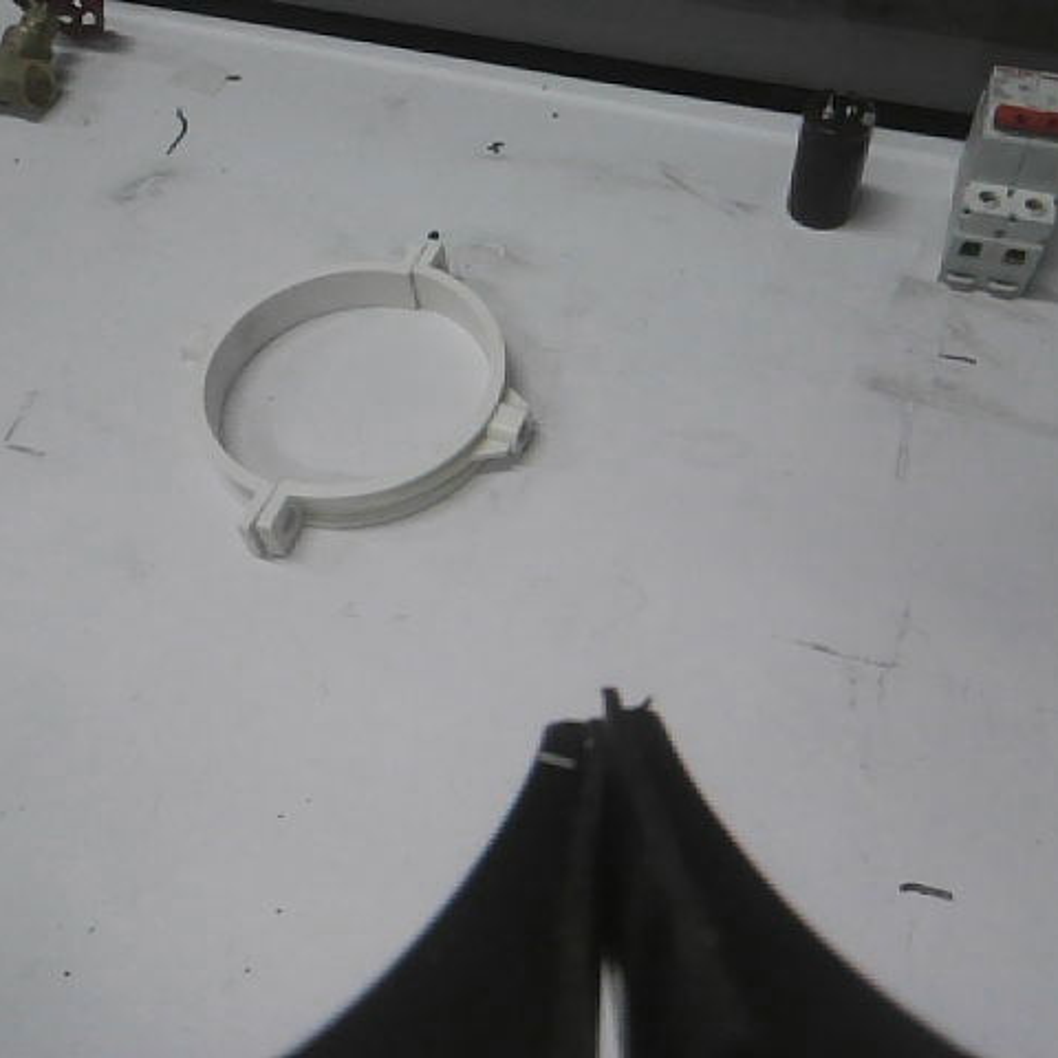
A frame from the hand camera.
1. Pick true or false: the dark cylinder at (x=838, y=120) is to the left of the white red-topped circuit breaker.
A: false
B: true
B
2. From the camera's own point of view, is the white red-topped circuit breaker toward its left or right?
A: right
B: left
A
3. Would the dark cylinder at (x=838, y=120) get closer to the centre if the camera's view shifted right?
A: no
B: yes
B
